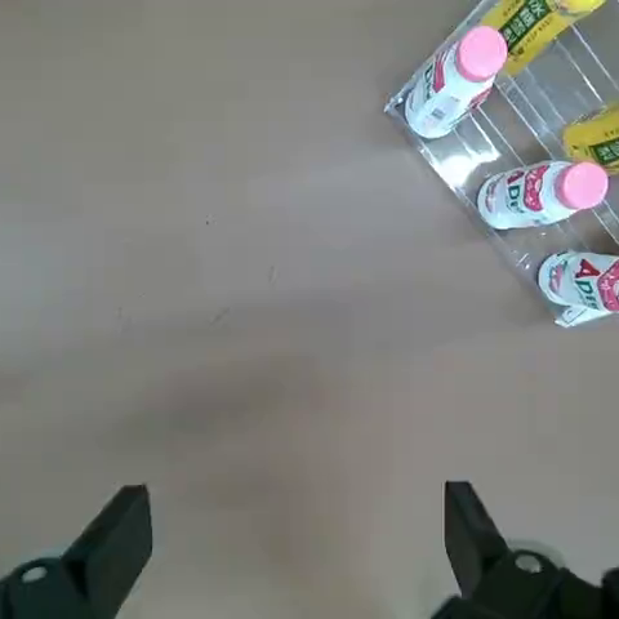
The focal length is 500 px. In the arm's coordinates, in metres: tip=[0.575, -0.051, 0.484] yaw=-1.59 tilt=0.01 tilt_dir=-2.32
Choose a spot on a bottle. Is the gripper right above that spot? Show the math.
Bottle: at (454, 83)
Where the gripper would land: (319, 308)
Gap right in the image ~ 0.121 m
Gap up in the image ~ 0.214 m
Image right, in the arm's axes = (cos(yaw), sin(yaw)) = (cos(-1.59), sin(-1.59)) = (-0.019, -1.000)
Image up, in the arm's axes = (-sin(yaw), cos(yaw)) = (1.000, -0.019)
Move = gap right * image right + gap up * image up = 0.121 * (-0.019, -1.000) + 0.214 * (1.000, -0.019) = (0.212, -0.125) m
New position = tip + move = (0.575, -0.051) + (0.212, -0.125) = (0.787, -0.176) m
Length of the move = sqrt(0.212**2 + (-0.125)**2) = 0.246 m
Lined up (within 0.02 m)? 0.246 >= 0.02, so no
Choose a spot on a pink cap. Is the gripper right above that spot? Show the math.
Pink cap: at (480, 50)
Where the gripper would land: (319, 308)
Gap right in the image ~ 0.135 m
Gap up in the image ~ 0.230 m
Image right, in the arm's axes = (cos(yaw), sin(yaw)) = (cos(-1.59), sin(-1.59)) = (-0.019, -1.000)
Image up, in the arm's axes = (-sin(yaw), cos(yaw)) = (1.000, -0.019)
Move = gap right * image right + gap up * image up = 0.135 * (-0.019, -1.000) + 0.230 * (1.000, -0.019) = (0.227, -0.139) m
New position = tip + move = (0.575, -0.051) + (0.227, -0.139) = (0.802, -0.190) m
Length of the move = sqrt(0.227**2 + (-0.139)**2) = 0.266 m
Lined up (within 0.02 m)? 0.266 >= 0.02, so no
